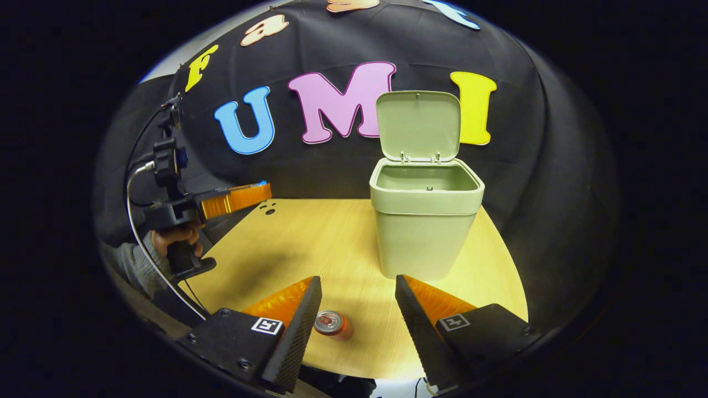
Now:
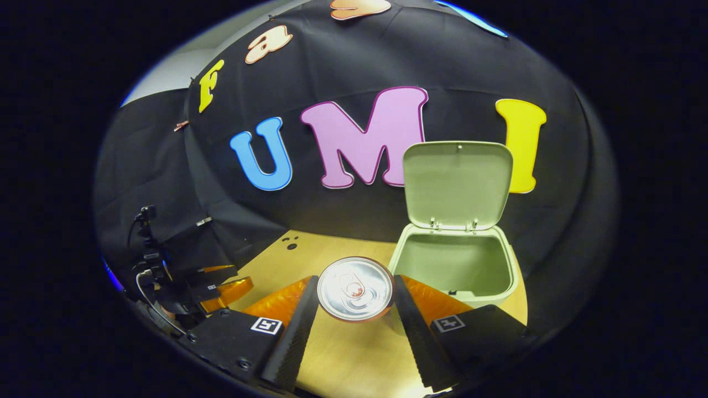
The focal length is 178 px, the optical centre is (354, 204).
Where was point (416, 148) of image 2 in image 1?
[384, 97]
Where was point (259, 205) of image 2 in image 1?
[238, 174]
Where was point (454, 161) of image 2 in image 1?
[415, 105]
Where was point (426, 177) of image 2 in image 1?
[393, 118]
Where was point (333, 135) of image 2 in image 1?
[316, 98]
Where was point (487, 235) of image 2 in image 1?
[450, 165]
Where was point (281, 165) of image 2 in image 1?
[265, 127]
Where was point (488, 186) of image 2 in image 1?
[444, 125]
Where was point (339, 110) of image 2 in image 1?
[323, 79]
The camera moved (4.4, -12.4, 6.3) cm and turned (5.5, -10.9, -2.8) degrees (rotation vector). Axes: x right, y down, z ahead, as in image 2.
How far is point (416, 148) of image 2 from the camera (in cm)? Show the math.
Match in image 1: (384, 97)
Lens distortion: too large to triangulate
Depth by eye: about 24.9 cm
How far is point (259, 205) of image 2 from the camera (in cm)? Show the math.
Match in image 1: (238, 174)
Lens distortion: too large to triangulate
Depth by eye: about 78.3 cm
